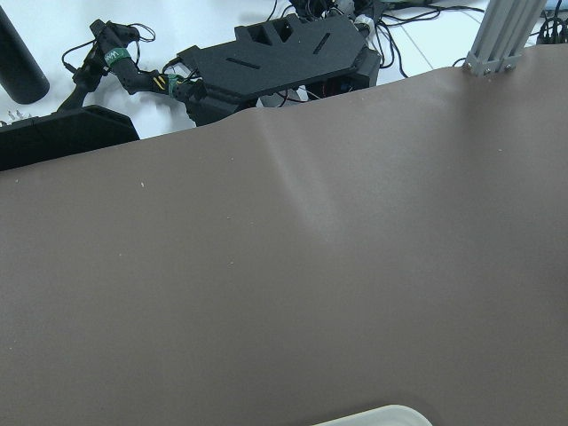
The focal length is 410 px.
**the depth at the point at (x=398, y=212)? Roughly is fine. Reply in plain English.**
Measured from the camera, the point at (x=398, y=212) is 467 millimeters away.

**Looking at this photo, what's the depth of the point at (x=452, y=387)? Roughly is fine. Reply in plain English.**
The z-distance from the camera to the point at (x=452, y=387) is 368 millimeters.

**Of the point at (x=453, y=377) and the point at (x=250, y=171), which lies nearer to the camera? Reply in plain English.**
Between the point at (x=453, y=377) and the point at (x=250, y=171), the one that comes first in depth is the point at (x=453, y=377).

